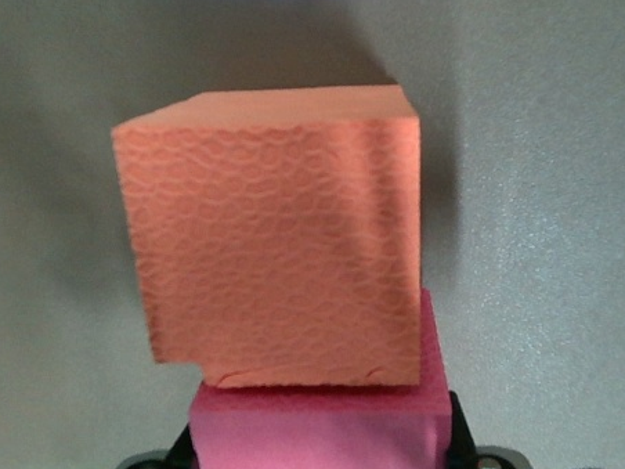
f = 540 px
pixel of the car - Car not visible.
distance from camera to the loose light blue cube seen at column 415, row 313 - Not in the image.
